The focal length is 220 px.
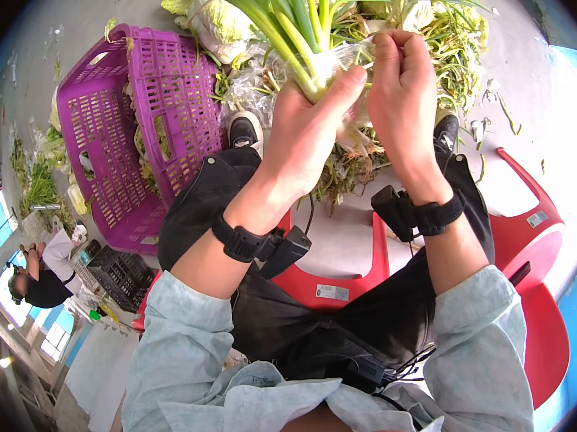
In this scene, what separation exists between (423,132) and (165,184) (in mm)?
485

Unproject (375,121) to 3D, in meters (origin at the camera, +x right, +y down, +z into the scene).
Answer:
(0.078, -0.085, 0.175)

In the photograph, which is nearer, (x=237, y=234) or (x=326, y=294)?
(x=237, y=234)

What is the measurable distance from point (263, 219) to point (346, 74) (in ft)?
0.504

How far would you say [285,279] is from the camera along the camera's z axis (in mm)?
501

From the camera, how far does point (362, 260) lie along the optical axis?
0.943 m

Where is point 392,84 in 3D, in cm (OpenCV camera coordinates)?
(8.7, -11.2, 14.8)

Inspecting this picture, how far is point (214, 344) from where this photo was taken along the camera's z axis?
239 mm

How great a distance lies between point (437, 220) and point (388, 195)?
6.7 cm

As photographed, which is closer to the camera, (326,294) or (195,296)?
(195,296)

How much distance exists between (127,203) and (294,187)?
82.2cm

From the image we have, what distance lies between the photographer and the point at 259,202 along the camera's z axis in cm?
20.4

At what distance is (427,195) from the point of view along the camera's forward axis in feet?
0.590

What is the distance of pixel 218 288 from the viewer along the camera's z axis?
234mm

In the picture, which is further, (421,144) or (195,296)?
(195,296)

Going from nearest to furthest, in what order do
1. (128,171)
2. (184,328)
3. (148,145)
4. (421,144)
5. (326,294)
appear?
1. (421,144)
2. (184,328)
3. (148,145)
4. (326,294)
5. (128,171)

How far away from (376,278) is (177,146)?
607 millimetres

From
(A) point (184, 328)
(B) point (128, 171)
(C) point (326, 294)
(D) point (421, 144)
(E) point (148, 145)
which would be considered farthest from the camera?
(B) point (128, 171)

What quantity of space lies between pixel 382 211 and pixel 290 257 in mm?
118

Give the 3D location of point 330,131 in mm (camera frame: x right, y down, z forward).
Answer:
(35, -70, 171)

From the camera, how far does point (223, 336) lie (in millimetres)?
260

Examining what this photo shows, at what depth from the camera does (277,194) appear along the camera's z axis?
0.201 meters

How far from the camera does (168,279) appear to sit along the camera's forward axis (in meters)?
0.233
